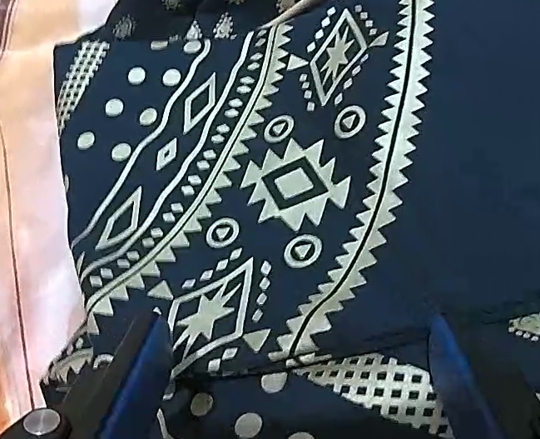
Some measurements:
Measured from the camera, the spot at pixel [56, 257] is 194mm away.
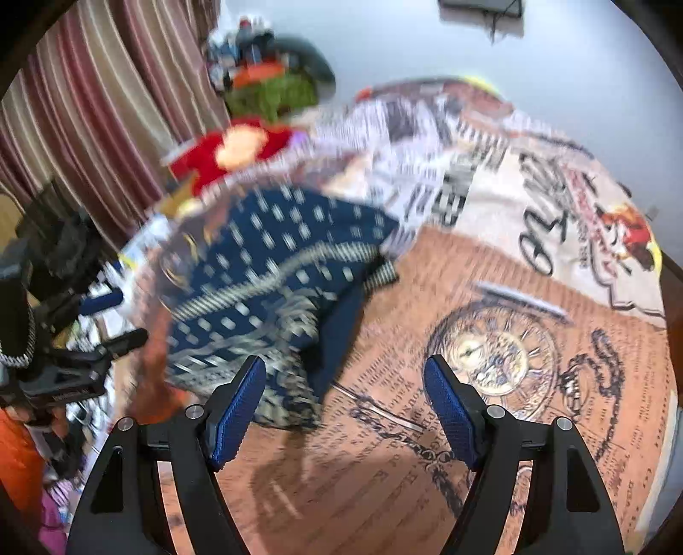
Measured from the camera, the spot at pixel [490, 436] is 61mm away.
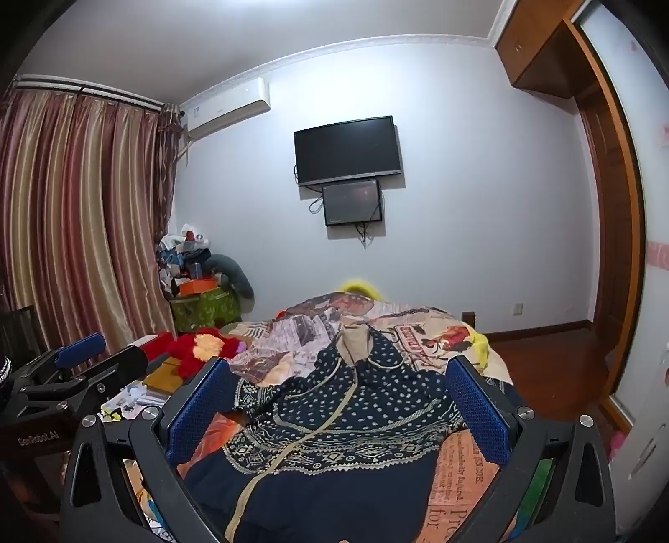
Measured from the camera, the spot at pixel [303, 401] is 591mm away.
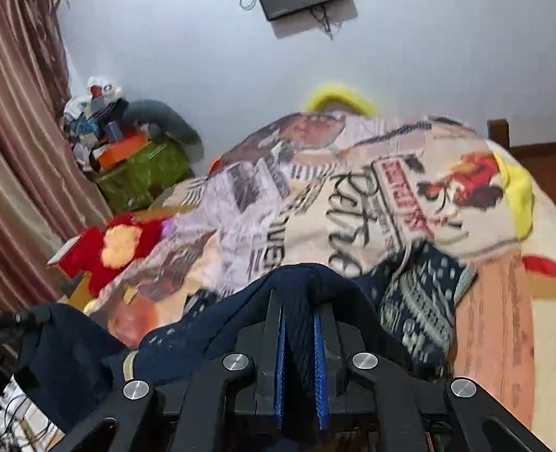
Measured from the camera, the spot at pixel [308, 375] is 93mm away.
